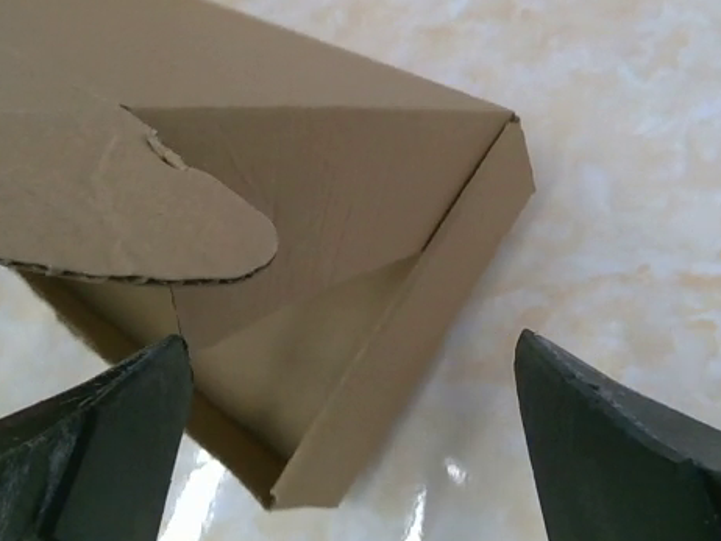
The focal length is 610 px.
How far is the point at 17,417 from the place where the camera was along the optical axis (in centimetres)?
9.4

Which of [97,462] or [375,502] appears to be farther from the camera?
[375,502]

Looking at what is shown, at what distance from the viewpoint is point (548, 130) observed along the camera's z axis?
0.333m

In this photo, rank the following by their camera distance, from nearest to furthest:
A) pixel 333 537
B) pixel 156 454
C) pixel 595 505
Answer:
pixel 595 505 < pixel 156 454 < pixel 333 537

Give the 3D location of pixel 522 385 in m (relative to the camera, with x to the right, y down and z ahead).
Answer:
(0.038, 0.027, 0.144)

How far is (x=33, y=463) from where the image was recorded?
7.8 cm

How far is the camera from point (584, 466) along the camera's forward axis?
0.104 m

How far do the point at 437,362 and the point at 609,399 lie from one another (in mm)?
206

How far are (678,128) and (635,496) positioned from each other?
0.281 metres

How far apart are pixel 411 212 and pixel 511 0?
21.8 centimetres

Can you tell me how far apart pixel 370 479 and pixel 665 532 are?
23.1 centimetres

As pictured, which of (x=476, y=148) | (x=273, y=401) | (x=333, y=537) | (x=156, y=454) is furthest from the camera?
(x=273, y=401)

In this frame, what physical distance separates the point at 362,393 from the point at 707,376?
155 millimetres

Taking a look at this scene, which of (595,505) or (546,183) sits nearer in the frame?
(595,505)

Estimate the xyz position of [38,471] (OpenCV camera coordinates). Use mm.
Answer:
(-41, 26, 79)

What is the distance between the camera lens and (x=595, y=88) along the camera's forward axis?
1.096 feet

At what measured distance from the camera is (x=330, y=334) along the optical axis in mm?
315

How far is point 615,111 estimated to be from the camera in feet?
1.069

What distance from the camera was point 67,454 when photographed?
0.086 meters

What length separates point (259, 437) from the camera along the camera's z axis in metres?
0.308

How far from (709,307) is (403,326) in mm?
146

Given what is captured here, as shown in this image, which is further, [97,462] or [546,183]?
[546,183]

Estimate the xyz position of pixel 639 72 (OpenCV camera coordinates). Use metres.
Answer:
(0.153, -0.109, 0.330)
